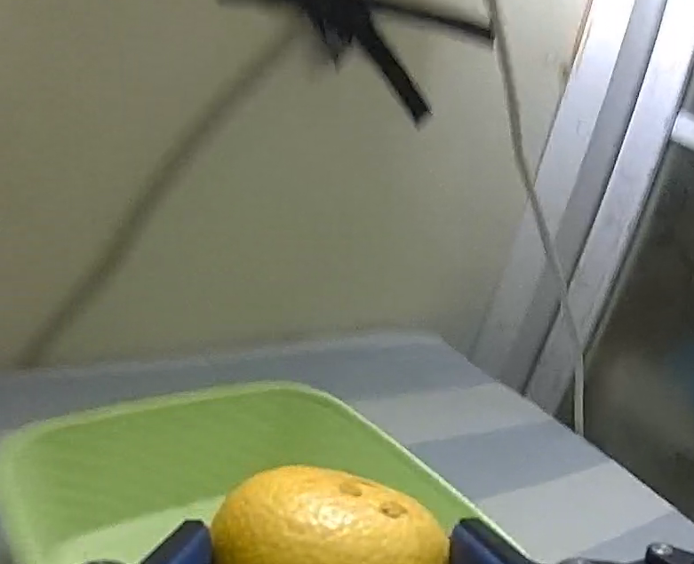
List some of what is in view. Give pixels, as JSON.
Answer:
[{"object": "green tub", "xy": [183, 454]}]

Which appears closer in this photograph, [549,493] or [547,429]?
[549,493]

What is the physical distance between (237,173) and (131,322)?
0.116 m

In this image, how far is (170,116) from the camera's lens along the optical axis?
36.4cm

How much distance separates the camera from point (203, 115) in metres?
0.375

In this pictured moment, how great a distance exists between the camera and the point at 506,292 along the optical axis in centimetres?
61.2

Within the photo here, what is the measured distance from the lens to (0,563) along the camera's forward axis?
0.260 meters

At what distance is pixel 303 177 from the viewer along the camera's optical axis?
17.03 inches

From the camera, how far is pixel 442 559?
0.397 feet

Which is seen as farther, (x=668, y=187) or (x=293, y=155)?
(x=668, y=187)

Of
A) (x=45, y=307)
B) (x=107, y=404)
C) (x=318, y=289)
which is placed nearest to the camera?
(x=45, y=307)

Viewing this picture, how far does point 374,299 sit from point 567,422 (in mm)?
257

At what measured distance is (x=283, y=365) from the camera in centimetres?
49.0

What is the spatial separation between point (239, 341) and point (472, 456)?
18.3cm

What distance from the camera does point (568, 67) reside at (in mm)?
523

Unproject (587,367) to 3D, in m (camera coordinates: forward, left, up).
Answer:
(0.616, -0.236, -0.079)

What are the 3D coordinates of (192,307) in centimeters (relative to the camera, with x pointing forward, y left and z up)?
(43.1, 10.2, -1.6)

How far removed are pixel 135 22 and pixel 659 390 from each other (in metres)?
0.524
